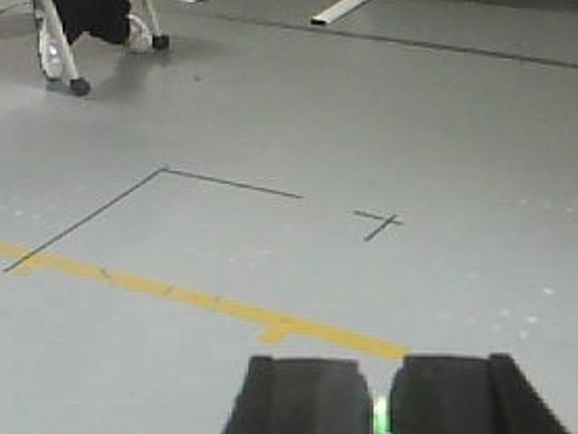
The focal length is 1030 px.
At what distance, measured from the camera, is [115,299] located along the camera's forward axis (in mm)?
2094

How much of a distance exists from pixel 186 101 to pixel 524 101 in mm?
977

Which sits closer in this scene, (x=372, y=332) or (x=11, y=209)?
(x=372, y=332)

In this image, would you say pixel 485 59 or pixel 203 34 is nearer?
pixel 485 59

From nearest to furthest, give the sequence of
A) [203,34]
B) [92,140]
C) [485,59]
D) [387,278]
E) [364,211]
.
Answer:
1. [387,278]
2. [364,211]
3. [92,140]
4. [485,59]
5. [203,34]

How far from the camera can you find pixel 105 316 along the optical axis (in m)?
2.044

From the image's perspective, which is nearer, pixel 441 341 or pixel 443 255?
pixel 441 341

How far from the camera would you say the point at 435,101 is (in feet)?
9.517

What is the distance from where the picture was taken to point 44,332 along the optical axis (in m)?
2.010

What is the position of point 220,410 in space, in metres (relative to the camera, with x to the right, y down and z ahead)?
(-0.113, 0.320, 1.752)

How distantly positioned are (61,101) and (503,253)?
1.526m

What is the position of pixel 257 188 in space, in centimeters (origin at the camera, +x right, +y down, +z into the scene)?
(-7.5, -6.8, 248.7)

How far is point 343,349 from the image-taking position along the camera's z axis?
73.36 inches

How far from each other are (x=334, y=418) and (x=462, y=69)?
3.101 meters

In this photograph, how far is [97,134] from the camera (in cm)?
285.3

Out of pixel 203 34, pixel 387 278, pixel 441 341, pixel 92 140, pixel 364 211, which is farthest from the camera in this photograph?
pixel 203 34

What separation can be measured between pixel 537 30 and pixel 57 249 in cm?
185.6

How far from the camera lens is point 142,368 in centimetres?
188.2

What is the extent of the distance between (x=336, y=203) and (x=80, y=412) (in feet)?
2.738

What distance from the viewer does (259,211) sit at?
2.378m

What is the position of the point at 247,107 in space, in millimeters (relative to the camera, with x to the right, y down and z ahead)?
(-120, -315, 2962)

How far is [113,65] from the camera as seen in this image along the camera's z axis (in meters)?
3.341

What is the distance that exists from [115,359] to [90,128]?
1131 millimetres
